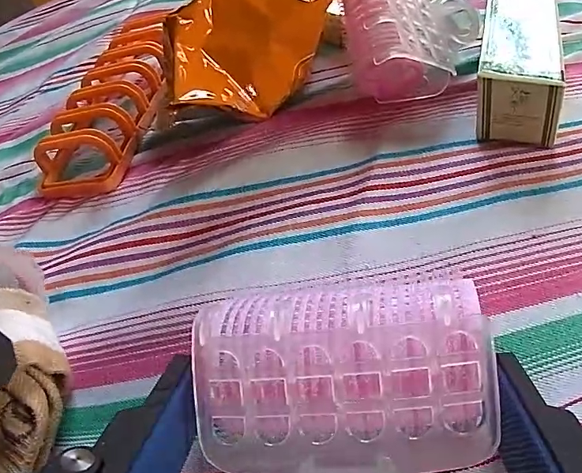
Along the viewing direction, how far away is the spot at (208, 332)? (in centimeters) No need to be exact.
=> It's roughly 11 cm from the lens.
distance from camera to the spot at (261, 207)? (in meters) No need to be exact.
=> Depth: 0.17 m.
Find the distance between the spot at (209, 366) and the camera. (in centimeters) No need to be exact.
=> 10 cm or so.
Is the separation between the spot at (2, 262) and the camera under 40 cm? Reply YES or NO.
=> YES
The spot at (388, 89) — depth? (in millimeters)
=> It's roughly 180 mm from the lens.
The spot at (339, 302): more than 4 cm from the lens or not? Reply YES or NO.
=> YES
